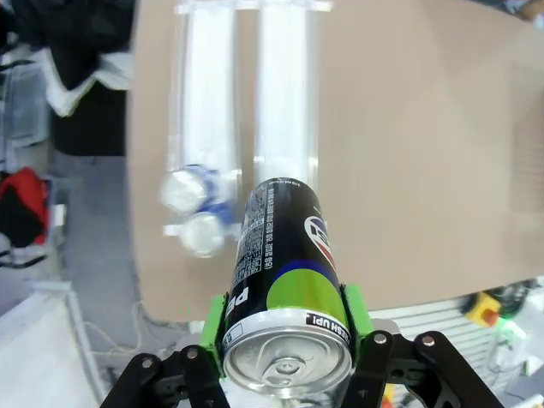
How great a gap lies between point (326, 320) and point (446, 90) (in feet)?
1.688

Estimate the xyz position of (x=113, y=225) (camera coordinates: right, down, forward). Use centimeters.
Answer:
(-77.6, 9.9, 138.0)

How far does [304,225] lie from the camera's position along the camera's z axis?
5.96 inches

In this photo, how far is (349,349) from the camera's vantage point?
0.335 feet

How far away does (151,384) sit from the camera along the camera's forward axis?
86mm

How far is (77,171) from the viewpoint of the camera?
1.333m

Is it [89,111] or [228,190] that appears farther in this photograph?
[89,111]

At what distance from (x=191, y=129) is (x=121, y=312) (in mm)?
1369

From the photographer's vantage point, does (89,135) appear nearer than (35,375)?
Yes

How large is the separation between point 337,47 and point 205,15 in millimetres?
217

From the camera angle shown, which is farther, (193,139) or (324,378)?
(193,139)

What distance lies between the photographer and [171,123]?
45.1 cm

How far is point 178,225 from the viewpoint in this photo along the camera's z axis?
1.542 feet

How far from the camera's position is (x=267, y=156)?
0.460 metres

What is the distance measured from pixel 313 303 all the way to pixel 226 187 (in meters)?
0.371

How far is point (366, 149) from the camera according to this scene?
18.47 inches

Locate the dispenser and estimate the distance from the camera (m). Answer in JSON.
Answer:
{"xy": [286, 101], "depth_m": 0.449}

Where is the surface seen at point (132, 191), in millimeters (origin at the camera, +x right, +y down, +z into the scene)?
(-224, -22, 463)

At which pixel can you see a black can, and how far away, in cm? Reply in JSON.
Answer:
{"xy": [286, 263], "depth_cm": 12.5}
